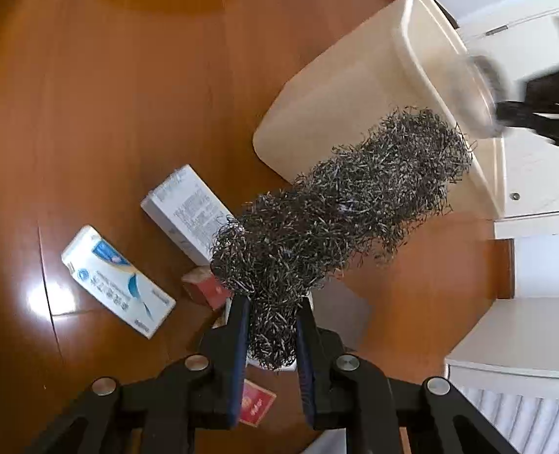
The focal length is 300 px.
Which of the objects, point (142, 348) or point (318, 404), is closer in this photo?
point (318, 404)

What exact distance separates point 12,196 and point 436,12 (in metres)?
0.524

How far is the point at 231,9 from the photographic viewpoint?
1.280 ft

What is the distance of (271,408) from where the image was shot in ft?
1.222

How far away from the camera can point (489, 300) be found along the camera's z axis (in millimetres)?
973

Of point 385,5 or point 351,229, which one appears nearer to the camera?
point 351,229

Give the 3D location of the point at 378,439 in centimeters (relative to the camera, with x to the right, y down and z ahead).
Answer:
(2.1, 4.3, 4.7)

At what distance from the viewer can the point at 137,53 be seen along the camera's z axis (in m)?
0.306

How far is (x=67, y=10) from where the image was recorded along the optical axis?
0.245m

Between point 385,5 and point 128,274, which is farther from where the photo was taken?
point 385,5

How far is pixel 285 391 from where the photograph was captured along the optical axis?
38.7 centimetres

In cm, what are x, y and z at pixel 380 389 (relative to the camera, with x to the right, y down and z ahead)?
(2.5, 3.9, 6.3)

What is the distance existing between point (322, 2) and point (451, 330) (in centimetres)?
90.2

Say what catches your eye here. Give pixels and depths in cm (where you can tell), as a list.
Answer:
- steel wool wad (340, 211)
- small red box (207, 290): 29.1 cm
- white box (188, 211): 28.1 cm
- wooden floor (70, 69): 25.6 cm
- blue-and-white carton (119, 280): 27.0 cm
- red card (256, 402): 34.3 cm

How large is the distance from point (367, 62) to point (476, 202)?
6.84 inches

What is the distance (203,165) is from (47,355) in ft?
0.942

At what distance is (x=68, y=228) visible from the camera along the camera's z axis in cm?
25.6

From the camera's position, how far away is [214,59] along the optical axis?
36.7 centimetres
